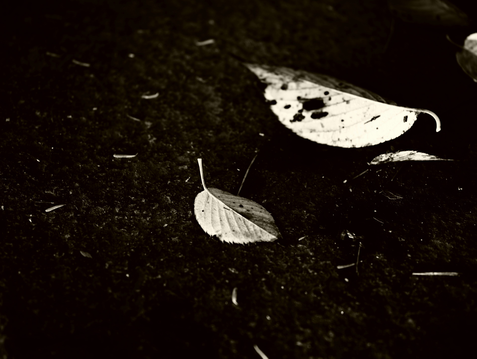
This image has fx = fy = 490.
### What is the true length of the leaf fragment near (334, 108), not its size in pixels? No need to be exact.
Roughly 91 mm.

### How wide must the gripper open to fit around the small stick on ground near (246, 174)? No need to be exact.
Roughly 1 mm.

